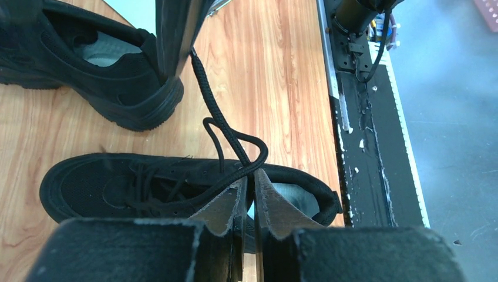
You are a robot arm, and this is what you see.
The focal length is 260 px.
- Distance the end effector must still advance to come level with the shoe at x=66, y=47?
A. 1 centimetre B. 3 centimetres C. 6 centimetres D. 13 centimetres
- D.
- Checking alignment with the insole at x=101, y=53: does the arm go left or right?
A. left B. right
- A.
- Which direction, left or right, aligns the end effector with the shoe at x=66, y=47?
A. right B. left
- B.
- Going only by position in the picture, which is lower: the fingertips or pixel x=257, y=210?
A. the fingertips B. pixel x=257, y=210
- B.
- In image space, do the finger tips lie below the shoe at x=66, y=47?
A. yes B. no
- A.
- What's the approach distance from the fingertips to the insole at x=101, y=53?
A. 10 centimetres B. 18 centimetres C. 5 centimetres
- B.
